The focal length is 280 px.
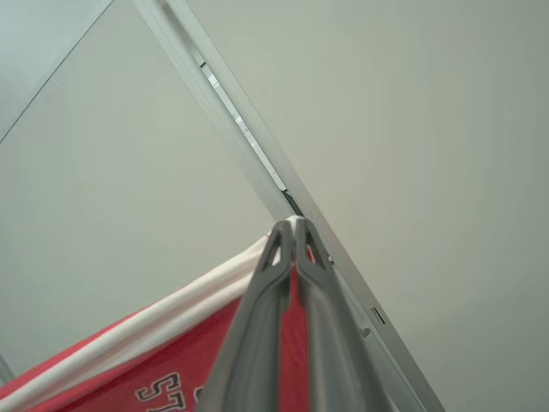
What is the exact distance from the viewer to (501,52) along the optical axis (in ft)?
1.252

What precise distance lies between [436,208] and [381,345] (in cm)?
26.1

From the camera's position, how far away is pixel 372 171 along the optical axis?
1.505 ft

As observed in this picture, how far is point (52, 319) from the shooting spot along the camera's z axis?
719mm

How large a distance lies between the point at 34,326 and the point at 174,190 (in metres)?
0.589

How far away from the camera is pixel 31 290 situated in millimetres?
729

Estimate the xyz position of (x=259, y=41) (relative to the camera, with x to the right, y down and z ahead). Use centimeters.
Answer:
(-2.6, -28.4, 48.4)

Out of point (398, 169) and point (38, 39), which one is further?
point (38, 39)

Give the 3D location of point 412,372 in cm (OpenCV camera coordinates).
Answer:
(24.4, 29.4, 48.6)

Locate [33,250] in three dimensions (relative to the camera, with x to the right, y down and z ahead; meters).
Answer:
(-0.602, 0.111, 0.708)

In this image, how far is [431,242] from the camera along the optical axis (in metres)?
0.446

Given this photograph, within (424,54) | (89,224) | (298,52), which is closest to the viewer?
(424,54)

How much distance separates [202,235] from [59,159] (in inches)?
15.39

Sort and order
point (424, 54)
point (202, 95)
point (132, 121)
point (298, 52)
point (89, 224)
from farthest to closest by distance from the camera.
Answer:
point (89, 224), point (132, 121), point (202, 95), point (298, 52), point (424, 54)

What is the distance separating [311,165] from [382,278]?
9.02 inches

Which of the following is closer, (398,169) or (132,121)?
(398,169)

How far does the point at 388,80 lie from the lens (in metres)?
0.433

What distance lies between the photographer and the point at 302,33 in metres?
0.462

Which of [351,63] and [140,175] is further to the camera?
[140,175]

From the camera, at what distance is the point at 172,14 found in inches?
20.41

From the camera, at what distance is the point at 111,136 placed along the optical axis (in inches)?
23.30

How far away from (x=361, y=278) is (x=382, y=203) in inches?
5.38

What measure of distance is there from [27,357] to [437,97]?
115.7cm
